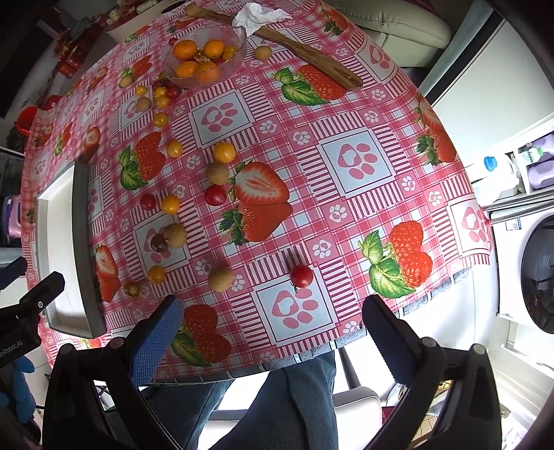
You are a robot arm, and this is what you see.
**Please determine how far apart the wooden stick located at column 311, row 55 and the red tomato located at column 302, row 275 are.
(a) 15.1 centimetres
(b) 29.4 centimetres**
b

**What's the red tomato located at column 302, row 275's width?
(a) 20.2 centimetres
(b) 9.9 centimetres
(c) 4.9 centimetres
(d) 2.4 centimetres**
d

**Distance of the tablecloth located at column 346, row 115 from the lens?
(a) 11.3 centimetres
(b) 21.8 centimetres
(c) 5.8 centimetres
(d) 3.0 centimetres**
b

